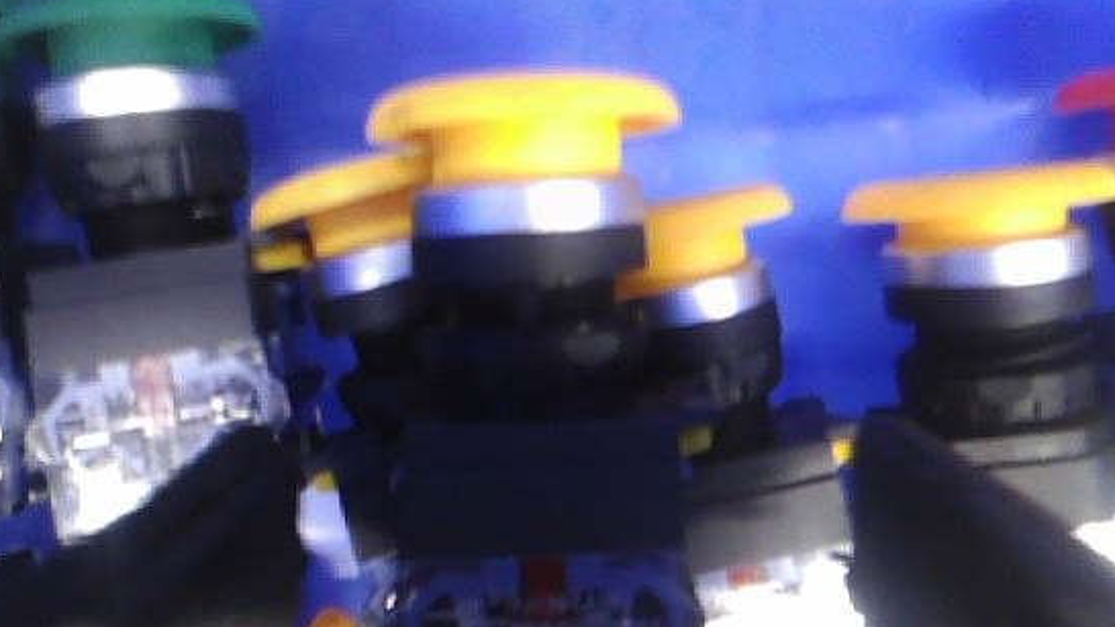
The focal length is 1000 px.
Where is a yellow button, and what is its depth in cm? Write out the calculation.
Location: (995, 207)
Edges: (981, 173), (988, 244)
Size in pixels = sqrt((988 - 981)^2 + (244 - 173)^2) = 71 px
Actual size ≈ 1.0 cm
Distance from the camera = focal length * actual size / size in pixels = 1000 * 1.0 / 71 = 14.1 cm
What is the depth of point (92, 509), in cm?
14.4
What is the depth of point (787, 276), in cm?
17.1
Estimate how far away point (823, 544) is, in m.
0.14
